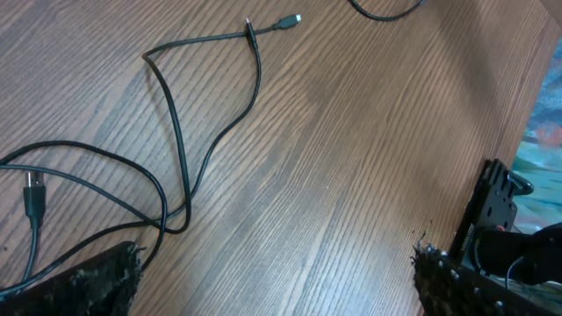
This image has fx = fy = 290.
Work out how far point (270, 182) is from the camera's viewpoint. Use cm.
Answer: 34.2 cm or so.
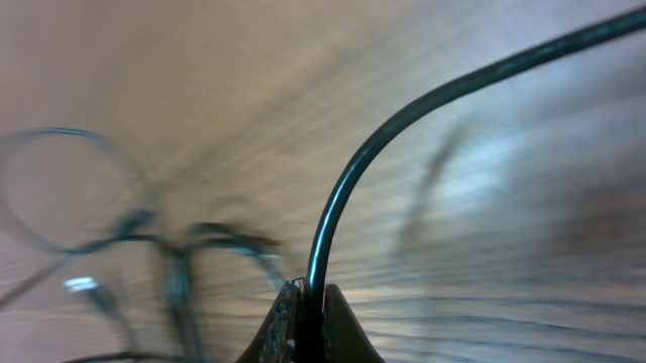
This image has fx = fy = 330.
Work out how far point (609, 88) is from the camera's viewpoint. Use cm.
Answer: 11.0 cm or so.
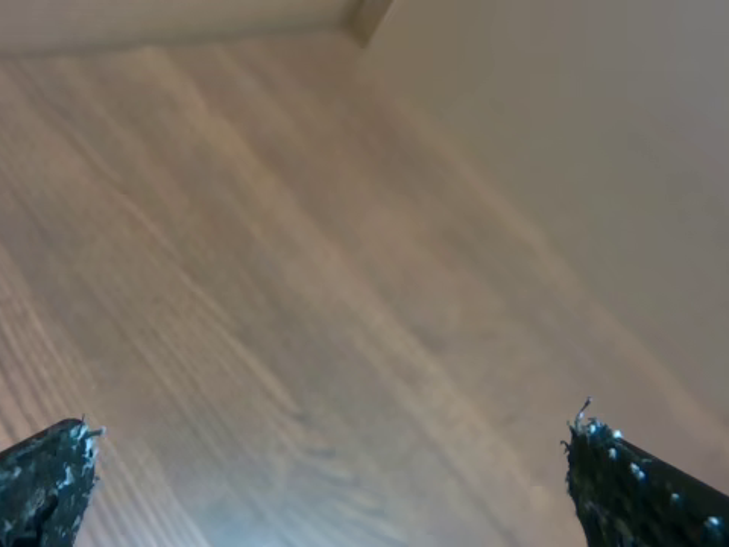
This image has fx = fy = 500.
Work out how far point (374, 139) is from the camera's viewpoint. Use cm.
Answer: 71.7 cm or so.
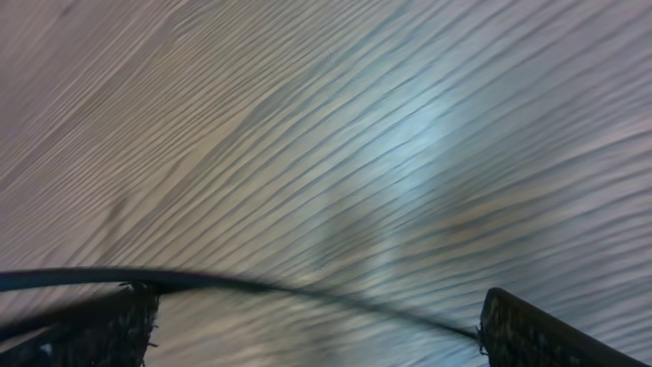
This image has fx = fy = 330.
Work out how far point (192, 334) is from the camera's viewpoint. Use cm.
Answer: 26.1 cm or so.
